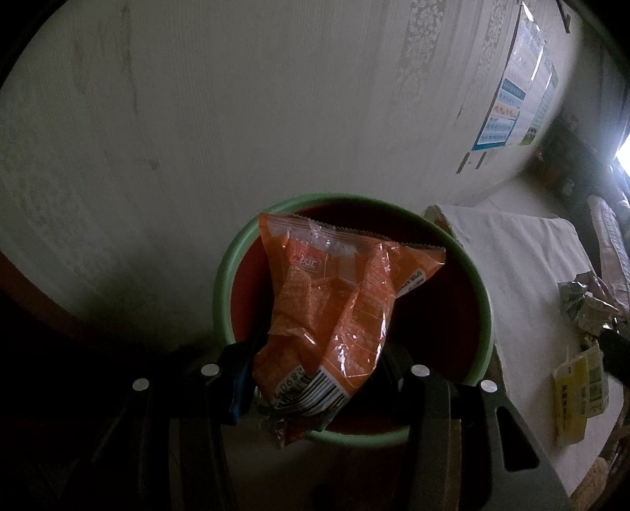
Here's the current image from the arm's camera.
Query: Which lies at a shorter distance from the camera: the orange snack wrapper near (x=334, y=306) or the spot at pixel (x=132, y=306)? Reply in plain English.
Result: the orange snack wrapper near (x=334, y=306)
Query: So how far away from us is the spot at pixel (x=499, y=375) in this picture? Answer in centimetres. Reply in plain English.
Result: Roughly 17.3 cm from the viewpoint.
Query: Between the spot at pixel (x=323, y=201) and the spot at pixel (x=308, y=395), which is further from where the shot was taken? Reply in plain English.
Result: The spot at pixel (x=323, y=201), by depth.
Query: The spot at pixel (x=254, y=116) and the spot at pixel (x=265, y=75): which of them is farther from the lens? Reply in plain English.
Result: That's the spot at pixel (x=254, y=116).
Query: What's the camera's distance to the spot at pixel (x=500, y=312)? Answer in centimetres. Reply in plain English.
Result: About 21.3 cm.
